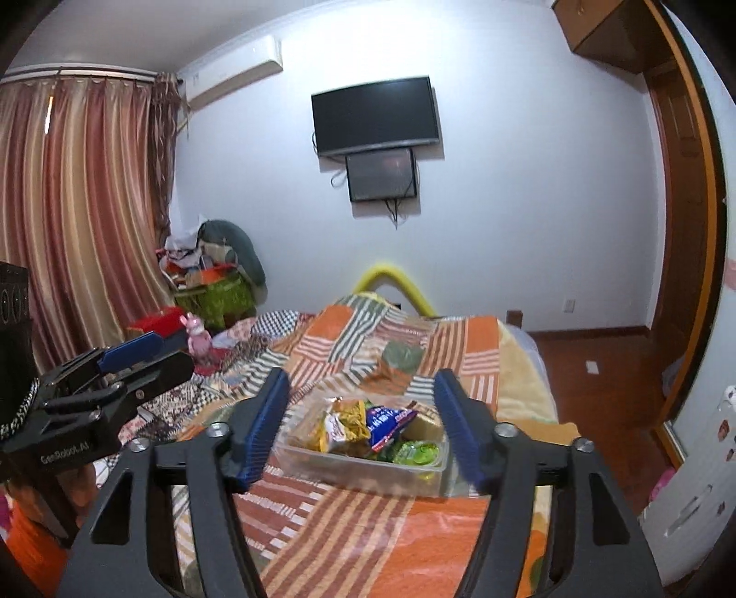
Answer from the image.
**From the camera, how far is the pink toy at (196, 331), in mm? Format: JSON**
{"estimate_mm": 1127}

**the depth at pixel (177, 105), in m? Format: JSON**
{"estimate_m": 1.587}

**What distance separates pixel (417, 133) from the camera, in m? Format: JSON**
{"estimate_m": 1.353}

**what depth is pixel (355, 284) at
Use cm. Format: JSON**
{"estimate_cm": 185.1}

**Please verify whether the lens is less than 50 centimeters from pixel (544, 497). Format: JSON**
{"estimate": true}

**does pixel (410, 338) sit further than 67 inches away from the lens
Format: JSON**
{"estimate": false}

